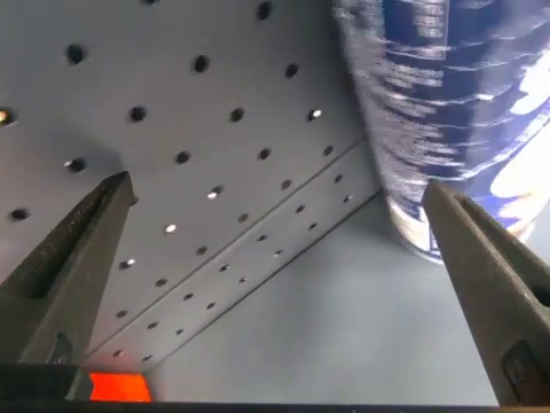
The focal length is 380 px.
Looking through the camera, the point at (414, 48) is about 3.7 inches away.
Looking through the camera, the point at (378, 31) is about 3.8 inches away.
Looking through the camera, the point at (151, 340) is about 7.9 inches away.
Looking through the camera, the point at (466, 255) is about 4.1 inches away.
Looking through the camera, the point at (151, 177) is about 5.2 inches away.
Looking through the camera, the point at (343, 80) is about 6.1 inches away.
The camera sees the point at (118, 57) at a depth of 4.0 inches.
